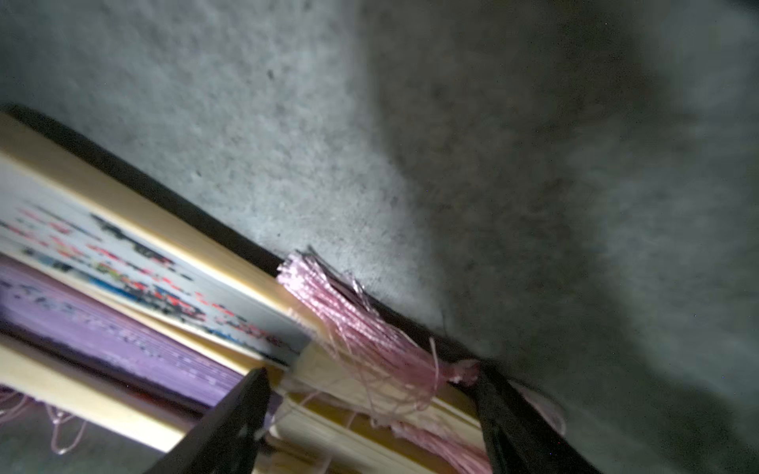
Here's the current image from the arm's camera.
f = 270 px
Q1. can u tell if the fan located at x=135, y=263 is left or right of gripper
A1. Left

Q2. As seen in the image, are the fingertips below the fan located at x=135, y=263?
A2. Yes

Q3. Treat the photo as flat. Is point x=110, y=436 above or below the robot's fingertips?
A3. Below

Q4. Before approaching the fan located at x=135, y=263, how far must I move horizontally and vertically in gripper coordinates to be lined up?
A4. Left: 73 millimetres, up: 44 millimetres

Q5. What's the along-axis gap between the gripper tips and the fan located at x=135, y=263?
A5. 6 millimetres

